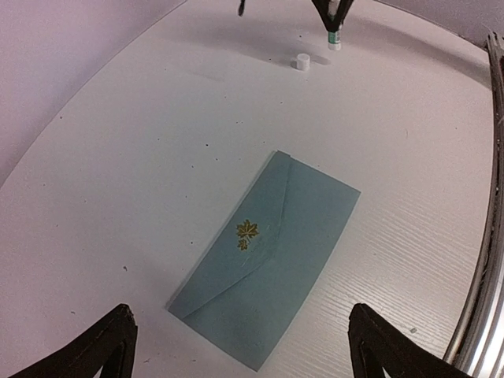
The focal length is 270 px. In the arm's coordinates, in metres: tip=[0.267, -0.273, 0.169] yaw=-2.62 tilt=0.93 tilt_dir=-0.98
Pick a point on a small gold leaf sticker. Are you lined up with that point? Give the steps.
Small gold leaf sticker: at (248, 233)
Spot straight below the gripper: (262, 317)
Gap right in the picture: about -0.013 m
Gap up in the picture: about 0.088 m
Picture right, in the arm's axes = (cos(yaw), sin(yaw)) = (cos(-2.62), sin(-2.62)) = (-0.867, -0.498)
Picture up, in the arm's axes = (-sin(yaw), cos(yaw)) = (0.498, -0.867)
Move = gap right * picture right + gap up * picture up = -0.013 * (-0.867, -0.498) + 0.088 * (0.498, -0.867) = (0.055, -0.070) m
New position = tip + move = (0.267, -0.273) + (0.055, -0.070) = (0.322, -0.343) m
Length of the move = sqrt(0.055^2 + (-0.070)^2) = 0.089 m
Lined up (within 0.02 m)? 0.089 >= 0.02, so no
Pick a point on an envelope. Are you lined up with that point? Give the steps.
Envelope: at (268, 255)
Spot straight below the gripper: (262, 317)
Gap right in the picture: about 0.007 m
Gap up in the picture: about 0.063 m
Picture right, in the arm's axes = (cos(yaw), sin(yaw)) = (cos(-2.62), sin(-2.62)) = (-0.867, -0.498)
Picture up, in the arm's axes = (-sin(yaw), cos(yaw)) = (0.498, -0.867)
Move = gap right * picture right + gap up * picture up = 0.007 * (-0.867, -0.498) + 0.063 * (0.498, -0.867) = (0.025, -0.058) m
New position = tip + move = (0.267, -0.273) + (0.025, -0.058) = (0.292, -0.331) m
Length of the move = sqrt(0.025^2 + (-0.058)^2) = 0.063 m
Lined up (within 0.02 m)? 0.063 >= 0.02, so no
